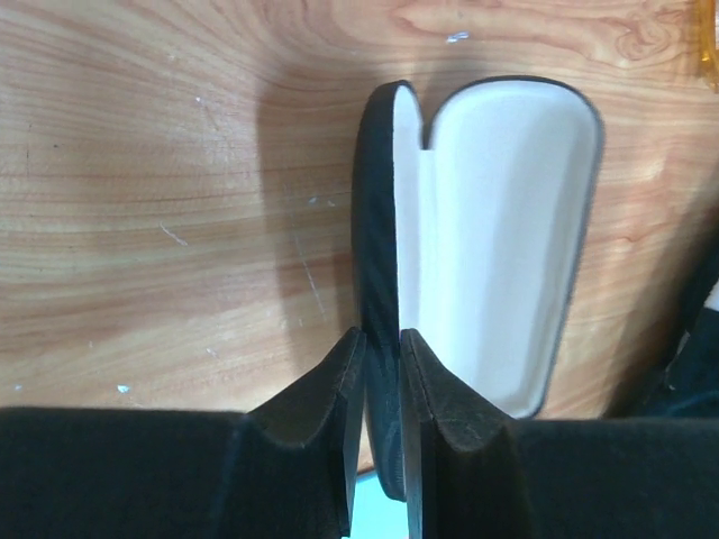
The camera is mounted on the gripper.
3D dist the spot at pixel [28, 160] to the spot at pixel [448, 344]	16.7 centimeters.
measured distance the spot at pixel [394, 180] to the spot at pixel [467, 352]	10.3 centimeters.
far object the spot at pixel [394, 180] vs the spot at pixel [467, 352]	The spot at pixel [467, 352].
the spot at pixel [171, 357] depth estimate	16.8 centimeters.
